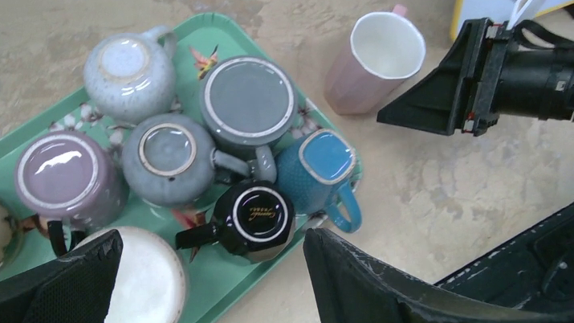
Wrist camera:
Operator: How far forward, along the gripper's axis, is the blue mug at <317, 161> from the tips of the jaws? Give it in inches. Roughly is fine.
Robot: 6
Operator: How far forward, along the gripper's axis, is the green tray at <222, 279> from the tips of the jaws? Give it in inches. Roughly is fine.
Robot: 4
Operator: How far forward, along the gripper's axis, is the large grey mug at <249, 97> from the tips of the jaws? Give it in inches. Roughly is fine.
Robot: 9
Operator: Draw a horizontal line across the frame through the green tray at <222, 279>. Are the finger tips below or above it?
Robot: above
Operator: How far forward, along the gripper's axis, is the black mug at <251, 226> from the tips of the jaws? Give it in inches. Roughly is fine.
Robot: 3
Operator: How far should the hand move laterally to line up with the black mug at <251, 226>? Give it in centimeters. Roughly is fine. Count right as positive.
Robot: 2
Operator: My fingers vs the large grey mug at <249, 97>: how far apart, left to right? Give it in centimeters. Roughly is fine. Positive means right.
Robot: 2
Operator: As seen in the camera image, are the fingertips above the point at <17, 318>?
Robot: yes
